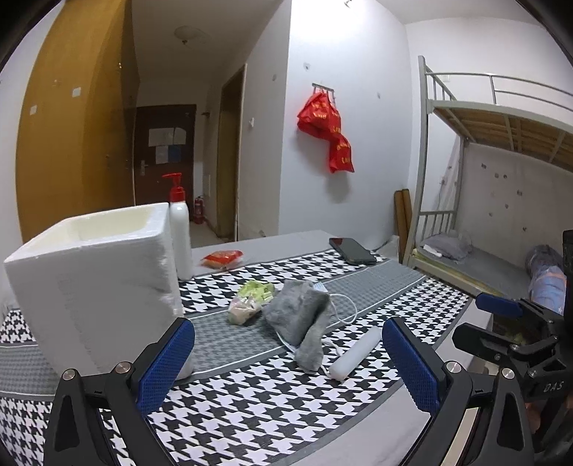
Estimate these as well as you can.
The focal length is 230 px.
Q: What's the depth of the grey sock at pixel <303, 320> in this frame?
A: 24.9 cm
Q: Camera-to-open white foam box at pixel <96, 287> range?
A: 12.9 cm
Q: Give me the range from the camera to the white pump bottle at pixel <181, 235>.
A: 37.5 cm
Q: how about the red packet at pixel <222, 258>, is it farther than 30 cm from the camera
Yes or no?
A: Yes
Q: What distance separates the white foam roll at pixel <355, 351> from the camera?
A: 23.3 cm
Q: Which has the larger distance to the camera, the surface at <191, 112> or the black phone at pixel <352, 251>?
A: The surface at <191, 112>
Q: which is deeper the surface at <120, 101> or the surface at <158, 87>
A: The surface at <158, 87>
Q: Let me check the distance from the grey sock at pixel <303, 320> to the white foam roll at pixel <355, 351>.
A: 7.4 cm
